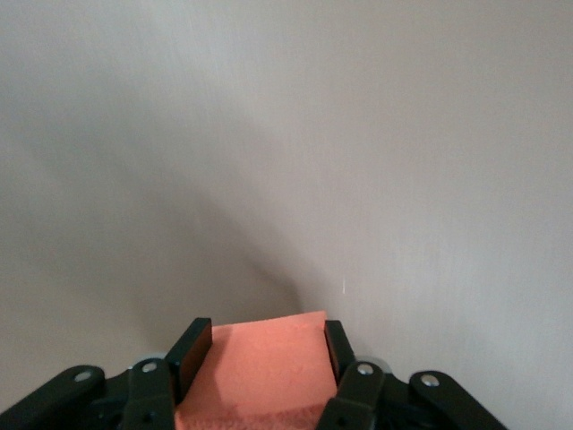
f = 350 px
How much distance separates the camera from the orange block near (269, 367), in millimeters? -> I'd say 136 mm.
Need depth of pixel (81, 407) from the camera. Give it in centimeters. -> That's 9.8 cm.
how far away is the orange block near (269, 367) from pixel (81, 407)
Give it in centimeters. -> Close to 6.4 cm.
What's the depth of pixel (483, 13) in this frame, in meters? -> Looks like 0.179 m.
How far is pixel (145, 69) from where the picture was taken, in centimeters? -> Estimated at 18.6 cm.
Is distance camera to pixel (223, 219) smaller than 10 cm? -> nope
